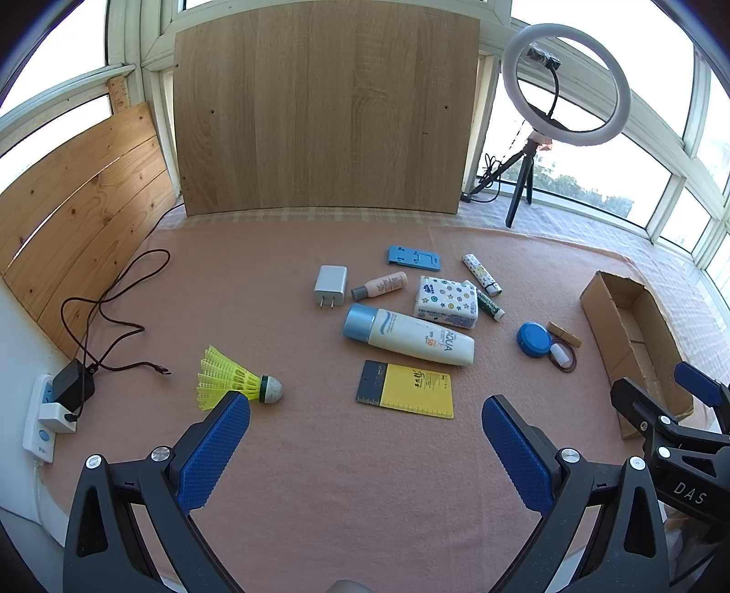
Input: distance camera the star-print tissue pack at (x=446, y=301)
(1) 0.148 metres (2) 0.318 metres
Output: (2) 0.318 metres
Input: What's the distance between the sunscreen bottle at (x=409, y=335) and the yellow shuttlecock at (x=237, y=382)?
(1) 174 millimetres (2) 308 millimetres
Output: (1) 174 millimetres
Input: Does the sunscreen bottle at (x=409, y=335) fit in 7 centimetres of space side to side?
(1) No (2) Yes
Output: (2) Yes
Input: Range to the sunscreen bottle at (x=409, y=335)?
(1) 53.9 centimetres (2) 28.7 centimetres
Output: (2) 28.7 centimetres
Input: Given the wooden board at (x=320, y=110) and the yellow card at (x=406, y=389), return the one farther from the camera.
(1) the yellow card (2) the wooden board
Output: (2) the wooden board
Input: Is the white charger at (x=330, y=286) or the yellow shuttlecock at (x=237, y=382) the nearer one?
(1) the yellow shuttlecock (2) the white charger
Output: (1) the yellow shuttlecock
